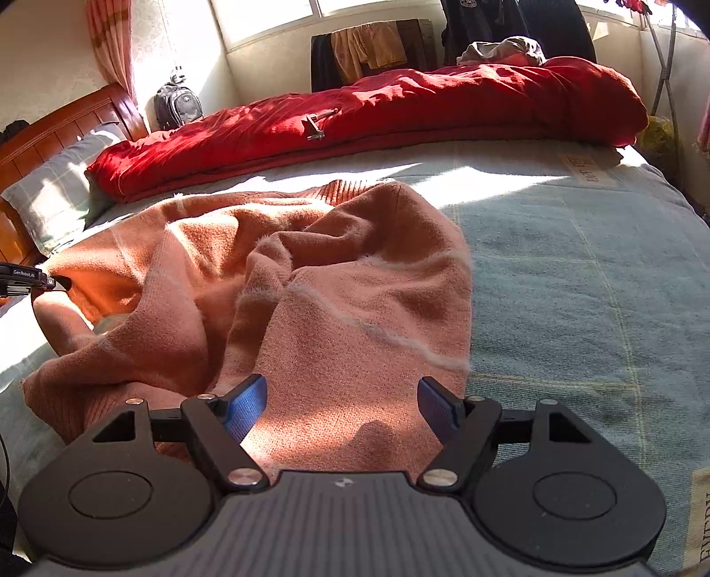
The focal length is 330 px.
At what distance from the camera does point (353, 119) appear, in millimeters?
621 mm

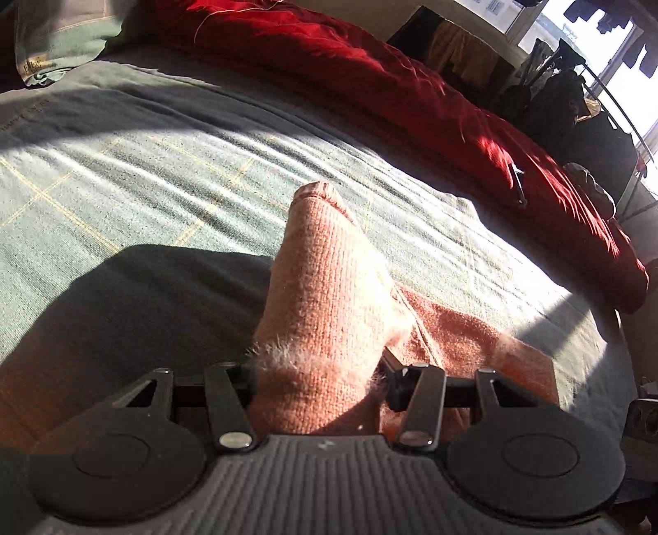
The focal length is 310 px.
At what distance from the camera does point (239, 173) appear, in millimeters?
319 mm

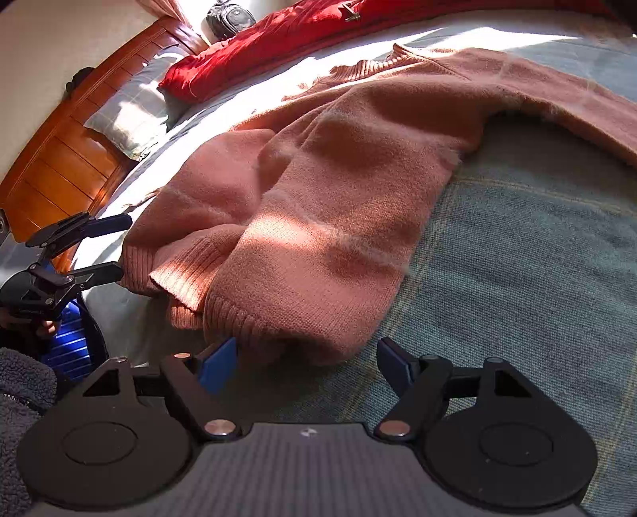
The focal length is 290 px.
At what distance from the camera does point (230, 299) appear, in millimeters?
157 mm

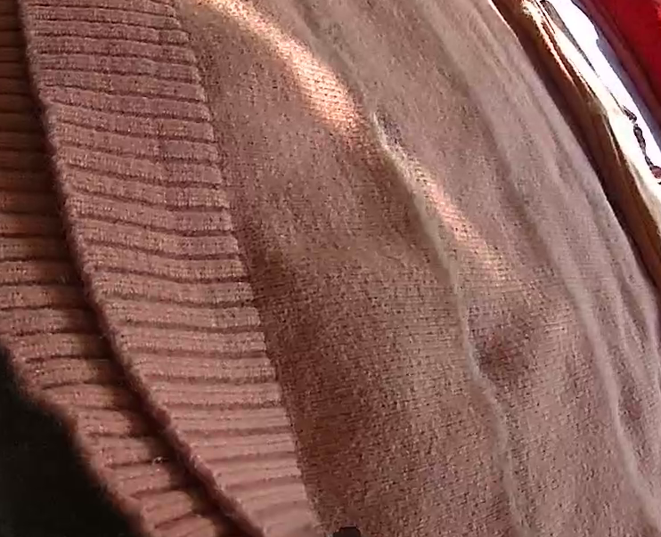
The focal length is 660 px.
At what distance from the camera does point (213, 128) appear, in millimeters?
183 mm

